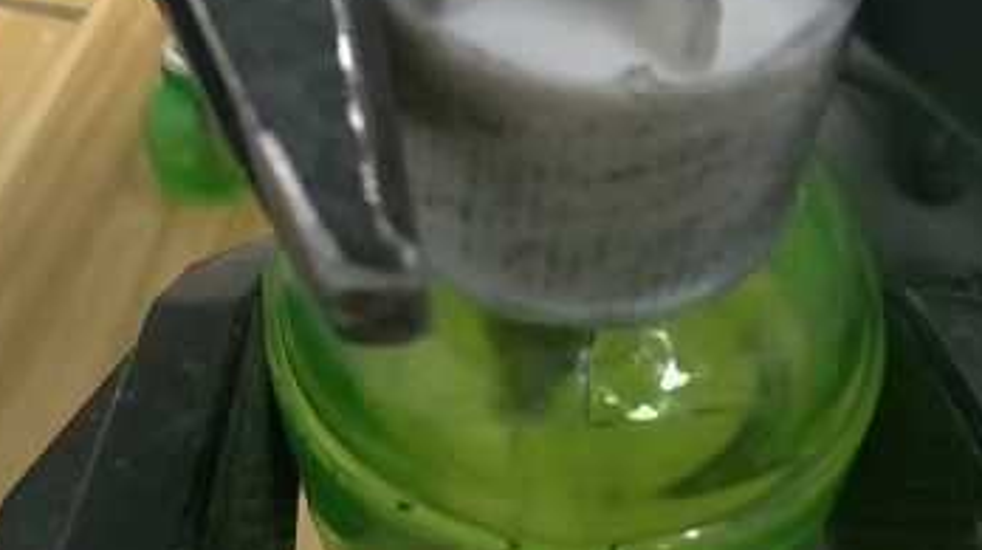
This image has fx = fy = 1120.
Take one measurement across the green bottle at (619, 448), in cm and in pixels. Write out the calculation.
Actual span: about 3.7 cm
Edges: (307, 496), (873, 409)
Span in the image = sqrt((873 - 307)^2 + (496 - 409)^2) = 573 px
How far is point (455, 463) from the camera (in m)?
0.06
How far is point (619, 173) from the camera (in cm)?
5.1
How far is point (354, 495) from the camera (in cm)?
6.8
